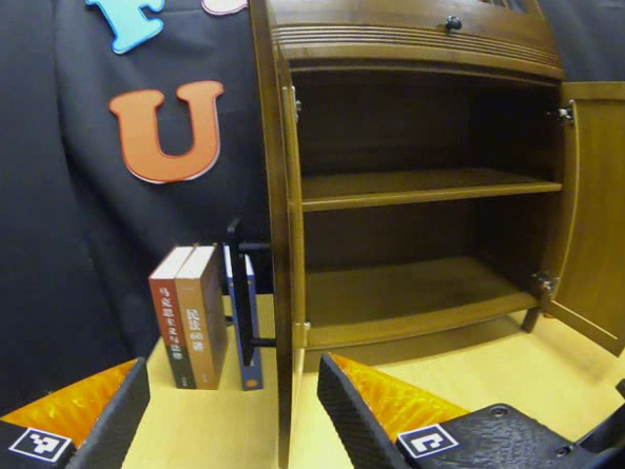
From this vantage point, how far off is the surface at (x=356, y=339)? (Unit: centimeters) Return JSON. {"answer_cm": 55.9}
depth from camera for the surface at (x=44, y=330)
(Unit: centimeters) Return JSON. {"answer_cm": 56.6}
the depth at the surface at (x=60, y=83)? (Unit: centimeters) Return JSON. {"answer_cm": 59.5}
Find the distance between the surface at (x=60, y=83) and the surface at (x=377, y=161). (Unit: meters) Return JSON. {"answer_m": 0.833}
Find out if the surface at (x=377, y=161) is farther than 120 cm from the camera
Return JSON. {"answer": false}
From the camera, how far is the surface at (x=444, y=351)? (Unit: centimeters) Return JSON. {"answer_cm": 61.2}
